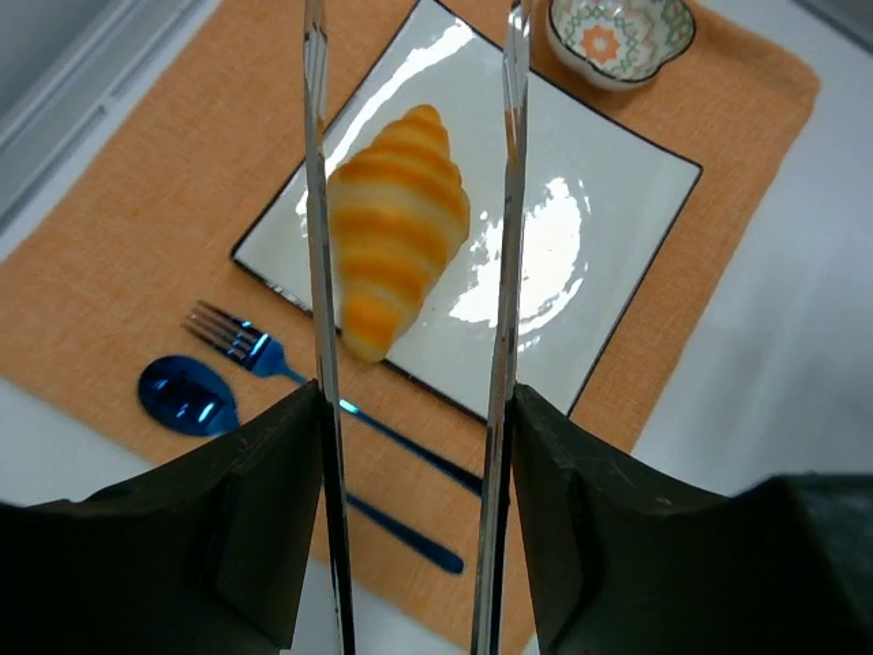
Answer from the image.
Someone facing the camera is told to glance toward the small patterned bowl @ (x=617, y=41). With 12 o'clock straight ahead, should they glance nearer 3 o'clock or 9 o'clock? 9 o'clock
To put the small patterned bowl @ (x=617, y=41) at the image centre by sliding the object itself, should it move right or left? left
